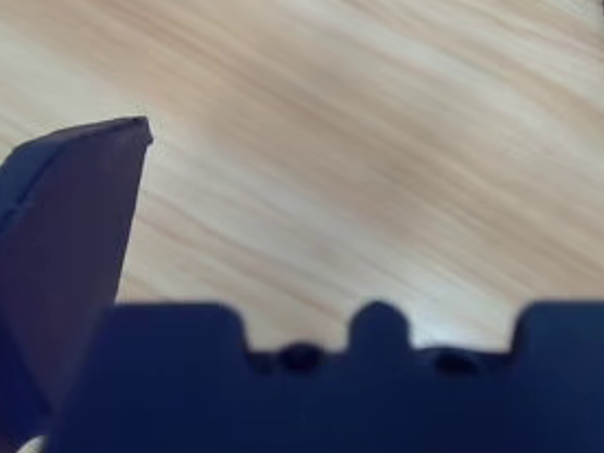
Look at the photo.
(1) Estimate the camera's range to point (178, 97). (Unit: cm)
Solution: Roughly 33.2 cm.
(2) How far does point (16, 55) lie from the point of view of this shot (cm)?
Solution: Roughly 33.7 cm from the viewpoint.
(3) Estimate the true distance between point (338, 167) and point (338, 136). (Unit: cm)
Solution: Roughly 1.6 cm.
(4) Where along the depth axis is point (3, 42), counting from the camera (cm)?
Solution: Roughly 33.8 cm.
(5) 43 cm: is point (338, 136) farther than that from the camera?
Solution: no
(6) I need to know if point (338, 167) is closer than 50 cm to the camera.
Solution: yes
